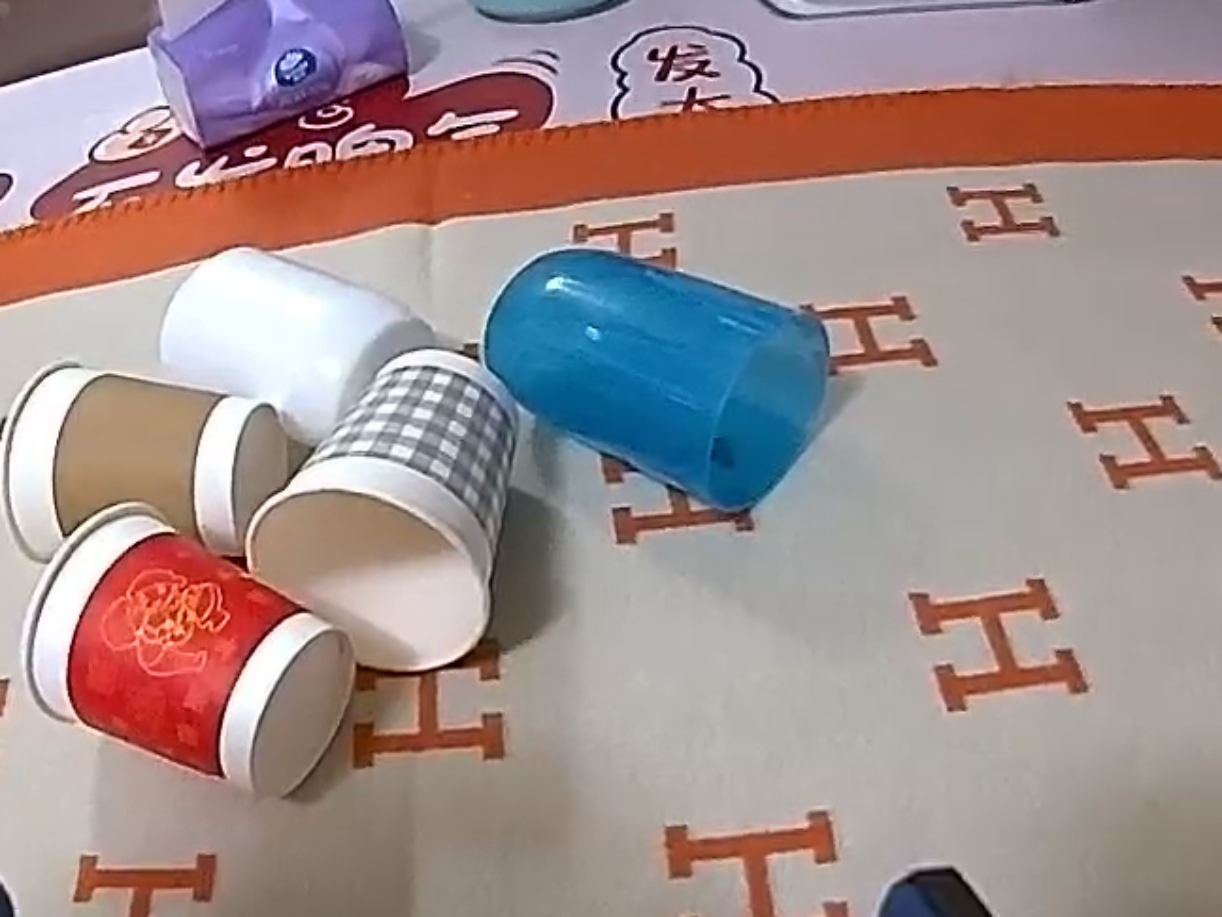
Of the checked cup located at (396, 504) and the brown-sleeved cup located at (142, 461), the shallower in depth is the checked cup.
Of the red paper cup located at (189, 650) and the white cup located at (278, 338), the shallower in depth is the red paper cup.
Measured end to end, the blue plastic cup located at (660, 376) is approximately 117 millimetres.
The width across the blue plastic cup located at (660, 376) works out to 65 millimetres.
